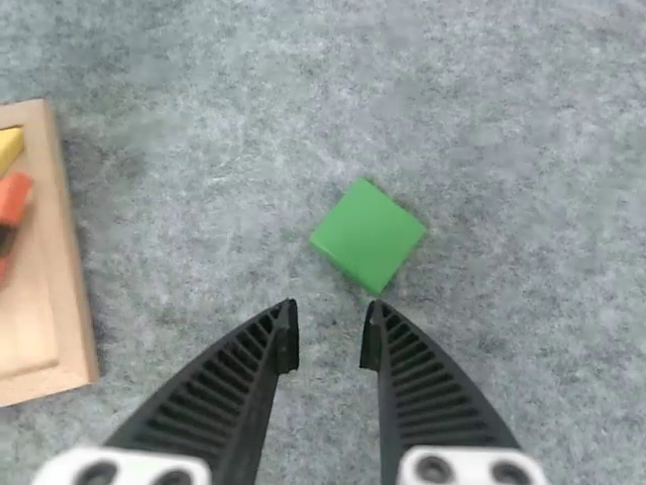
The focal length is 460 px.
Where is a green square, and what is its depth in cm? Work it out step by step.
Position in the image: (365, 234)
Edges: (332, 208), (402, 263)
Apparent size = √((402 - 332)² + (263 - 208)²) = 89 px
Physical size ≈ 3.6 cm
Depth = focal length × physical size / apparent size = 460 × 3.6 / 89 = 18.6 cm
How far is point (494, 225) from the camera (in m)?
0.198
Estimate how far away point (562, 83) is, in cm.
21.3
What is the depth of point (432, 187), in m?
0.201
